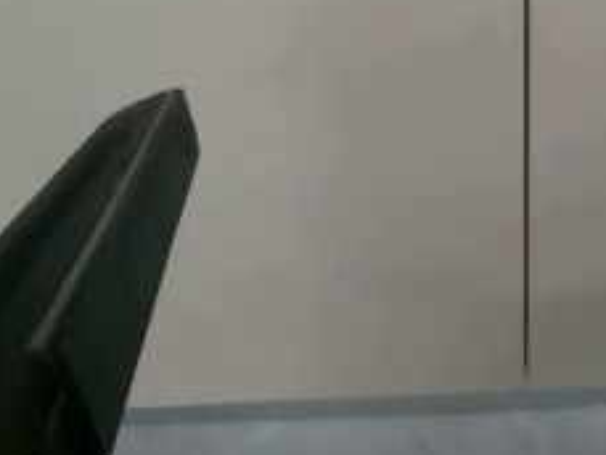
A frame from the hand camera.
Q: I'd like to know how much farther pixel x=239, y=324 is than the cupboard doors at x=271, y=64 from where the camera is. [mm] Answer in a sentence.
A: With the cupboard doors at x=271, y=64 set to zero depth, pixel x=239, y=324 sits at 194mm.
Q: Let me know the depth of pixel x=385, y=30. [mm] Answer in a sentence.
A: From where the picture was taken, pixel x=385, y=30 is about 513mm away.
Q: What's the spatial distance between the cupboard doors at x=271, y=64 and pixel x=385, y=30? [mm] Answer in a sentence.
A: Taking depth into account, the cupboard doors at x=271, y=64 and pixel x=385, y=30 are 76mm apart.
